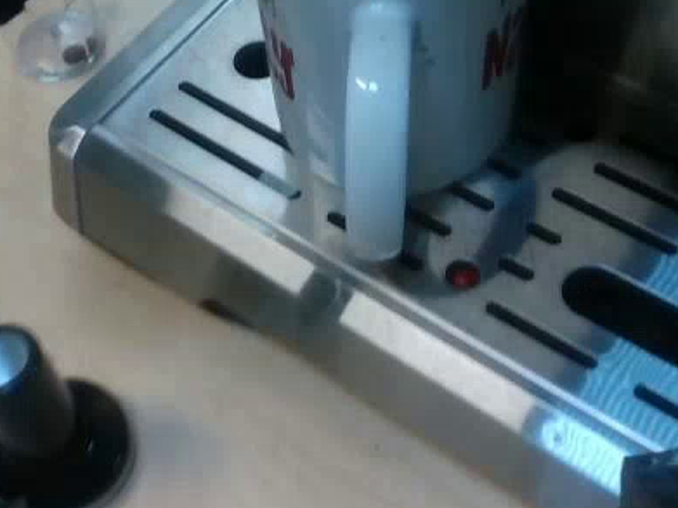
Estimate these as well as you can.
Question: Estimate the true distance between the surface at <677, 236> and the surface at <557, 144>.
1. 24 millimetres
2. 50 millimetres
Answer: 2. 50 millimetres

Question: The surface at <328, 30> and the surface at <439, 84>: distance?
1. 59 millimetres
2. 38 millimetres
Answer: 2. 38 millimetres

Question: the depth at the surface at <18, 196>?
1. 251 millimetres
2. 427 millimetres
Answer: 2. 427 millimetres

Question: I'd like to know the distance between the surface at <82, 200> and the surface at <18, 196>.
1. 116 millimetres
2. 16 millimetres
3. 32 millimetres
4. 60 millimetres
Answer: 4. 60 millimetres

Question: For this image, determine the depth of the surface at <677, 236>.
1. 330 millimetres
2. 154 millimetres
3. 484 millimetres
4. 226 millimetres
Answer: 1. 330 millimetres

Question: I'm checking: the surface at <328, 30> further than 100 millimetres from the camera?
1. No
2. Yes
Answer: 2. Yes

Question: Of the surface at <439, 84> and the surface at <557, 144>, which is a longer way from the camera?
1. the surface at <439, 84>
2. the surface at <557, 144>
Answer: 2. the surface at <557, 144>

